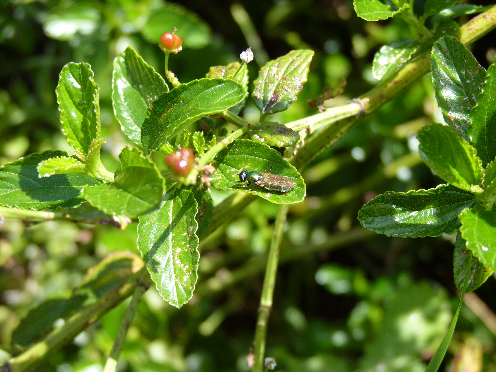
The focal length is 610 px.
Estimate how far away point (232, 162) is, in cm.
10.4
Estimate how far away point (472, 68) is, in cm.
10.6
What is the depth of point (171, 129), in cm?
10.0
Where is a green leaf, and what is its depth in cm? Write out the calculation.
Location: (171, 245)
Edges: (169, 193), (173, 305)
Span in pixels = √((173 − 169)² + (305 − 193)²) = 112 px
Real span ≈ 1.9 cm
Depth = focal length × real span ÷ span in pixels = 610 × 1.9 ÷ 112 = 10.3 cm
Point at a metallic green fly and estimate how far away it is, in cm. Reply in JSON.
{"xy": [267, 180], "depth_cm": 10.1}
